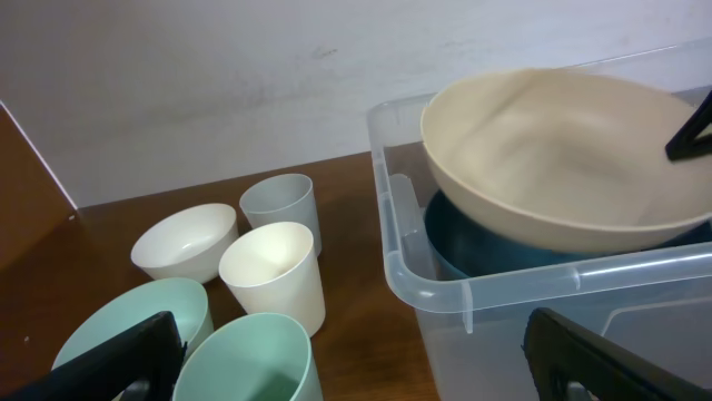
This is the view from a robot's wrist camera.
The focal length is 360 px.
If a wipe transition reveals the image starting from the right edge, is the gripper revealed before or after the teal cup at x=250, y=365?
before
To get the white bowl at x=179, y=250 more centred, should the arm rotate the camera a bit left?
yes
